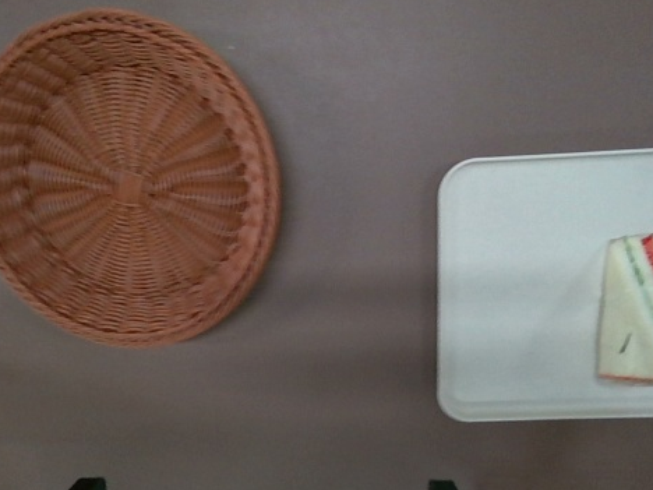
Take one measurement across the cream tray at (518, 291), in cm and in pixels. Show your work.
Physical span ≈ 26.7 cm
Edge pixels: (592, 152), (599, 417)
Apparent span = sqrt((599 - 592)^2 + (417 - 152)^2) = 265 px
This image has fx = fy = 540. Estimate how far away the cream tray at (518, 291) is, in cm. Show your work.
Distance from the camera = focal length * physical span / apparent span = 540 * 26.7 / 265 = 54.4 cm
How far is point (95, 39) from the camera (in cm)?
45.8
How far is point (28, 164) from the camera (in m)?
0.523
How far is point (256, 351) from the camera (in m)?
0.571
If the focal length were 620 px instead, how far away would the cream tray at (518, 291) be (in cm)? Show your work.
Distance from the camera = focal length * physical span / apparent span = 620 * 26.7 / 265 = 62.5 cm
